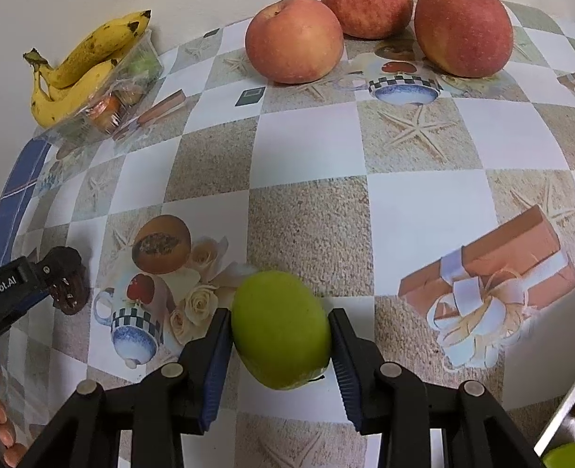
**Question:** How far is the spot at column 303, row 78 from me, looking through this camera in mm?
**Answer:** 187 millimetres

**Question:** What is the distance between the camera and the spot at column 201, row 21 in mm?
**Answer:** 277 millimetres

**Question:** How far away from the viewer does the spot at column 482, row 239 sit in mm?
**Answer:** 118 millimetres

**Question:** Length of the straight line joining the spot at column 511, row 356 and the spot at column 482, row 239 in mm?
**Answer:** 60 millimetres

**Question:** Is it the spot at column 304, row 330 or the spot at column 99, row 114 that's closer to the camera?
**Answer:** the spot at column 304, row 330

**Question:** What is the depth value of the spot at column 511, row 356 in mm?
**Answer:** 97 millimetres

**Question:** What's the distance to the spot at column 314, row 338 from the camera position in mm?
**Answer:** 100 millimetres

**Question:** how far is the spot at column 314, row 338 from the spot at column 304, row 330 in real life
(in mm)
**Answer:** 5 millimetres

